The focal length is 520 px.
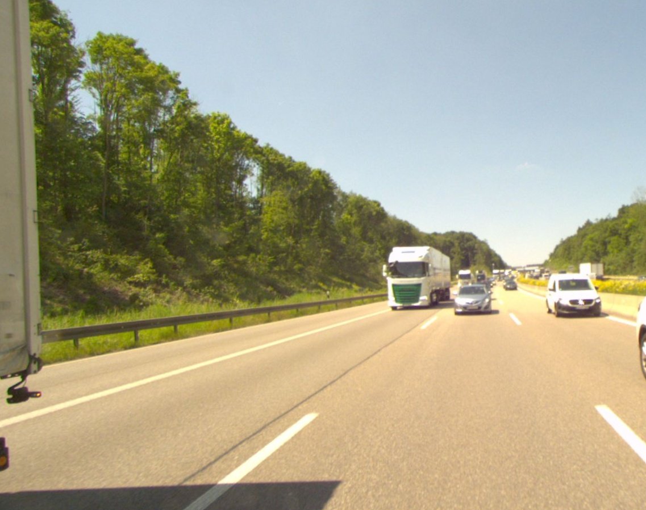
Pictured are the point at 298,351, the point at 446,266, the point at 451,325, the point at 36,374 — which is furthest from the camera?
the point at 446,266

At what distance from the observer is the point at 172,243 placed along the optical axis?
6020 cm

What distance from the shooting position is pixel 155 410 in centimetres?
827

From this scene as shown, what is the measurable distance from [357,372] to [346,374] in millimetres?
213

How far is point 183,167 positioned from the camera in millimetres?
71196

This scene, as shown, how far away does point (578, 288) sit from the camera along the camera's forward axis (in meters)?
21.7

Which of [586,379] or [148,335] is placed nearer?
[586,379]

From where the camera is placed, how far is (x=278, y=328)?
74.3ft

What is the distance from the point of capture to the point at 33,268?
14.7 feet

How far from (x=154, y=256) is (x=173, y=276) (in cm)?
264

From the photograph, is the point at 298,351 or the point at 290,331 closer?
the point at 298,351

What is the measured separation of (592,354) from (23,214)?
9.90 meters

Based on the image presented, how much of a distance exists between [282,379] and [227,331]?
1264 centimetres

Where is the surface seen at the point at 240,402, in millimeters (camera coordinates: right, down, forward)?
(-1113, 2214, 8269)

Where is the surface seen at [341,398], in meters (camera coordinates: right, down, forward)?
(0.33, 2.14, 7.78)

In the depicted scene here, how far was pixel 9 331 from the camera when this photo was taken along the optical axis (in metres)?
4.16

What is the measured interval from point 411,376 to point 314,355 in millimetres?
4278

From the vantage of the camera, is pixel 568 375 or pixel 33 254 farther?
pixel 568 375

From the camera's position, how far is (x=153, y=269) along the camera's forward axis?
154ft

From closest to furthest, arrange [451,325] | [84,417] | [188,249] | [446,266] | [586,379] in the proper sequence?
[586,379] < [84,417] < [451,325] < [446,266] < [188,249]

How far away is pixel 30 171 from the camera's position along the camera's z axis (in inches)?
178

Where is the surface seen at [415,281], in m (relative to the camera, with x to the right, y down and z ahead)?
(5.68, 1.60, 30.92)

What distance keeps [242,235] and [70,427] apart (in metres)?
78.0
